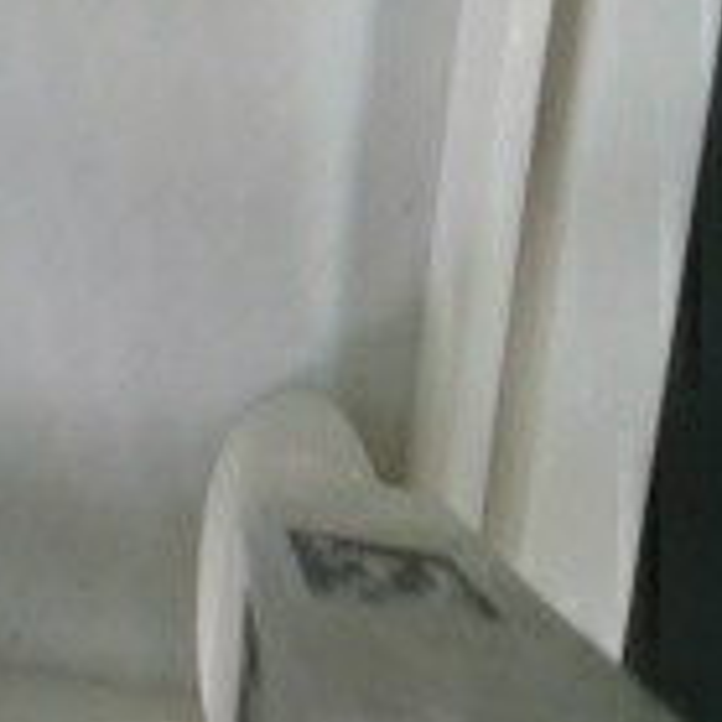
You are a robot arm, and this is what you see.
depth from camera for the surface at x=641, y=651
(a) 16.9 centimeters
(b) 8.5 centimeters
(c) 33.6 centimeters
a
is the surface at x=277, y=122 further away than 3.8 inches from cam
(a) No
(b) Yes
b
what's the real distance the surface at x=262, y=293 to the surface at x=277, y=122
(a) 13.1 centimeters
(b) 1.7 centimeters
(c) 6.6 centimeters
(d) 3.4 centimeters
b
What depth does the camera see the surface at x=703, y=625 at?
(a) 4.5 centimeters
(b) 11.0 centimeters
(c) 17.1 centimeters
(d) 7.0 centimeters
c
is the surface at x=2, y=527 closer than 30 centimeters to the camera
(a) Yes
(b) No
a
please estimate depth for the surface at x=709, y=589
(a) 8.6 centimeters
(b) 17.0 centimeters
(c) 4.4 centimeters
b
